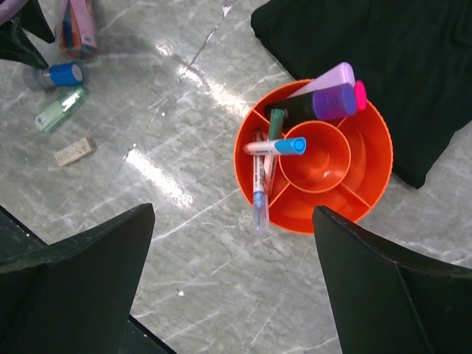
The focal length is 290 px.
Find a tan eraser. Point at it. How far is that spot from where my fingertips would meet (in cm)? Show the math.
Where the fingertips would meet: pixel (230, 211), depth ≈ 14.9 cm
Tan eraser: pixel (82, 147), depth ≈ 39.6 cm
Forward = object depth − fingertip depth = 39.6 − 14.9 = 24.7 cm
Right of the fingertips ≈ -21.2 cm
Down from the fingertips ≈ -5.6 cm
Total distance = √(forward² + right² + down²) = √(24.7² + (-21.2)² + (-5.6)²) = 33.0 cm
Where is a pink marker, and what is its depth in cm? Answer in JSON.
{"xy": [341, 74], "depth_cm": 23.6}
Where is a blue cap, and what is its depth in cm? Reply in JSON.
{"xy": [296, 145], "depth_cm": 21.1}
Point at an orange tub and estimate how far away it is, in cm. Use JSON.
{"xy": [355, 195], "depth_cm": 27.4}
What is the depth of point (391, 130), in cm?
32.7
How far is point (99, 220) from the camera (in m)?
0.408
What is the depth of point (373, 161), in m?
0.307
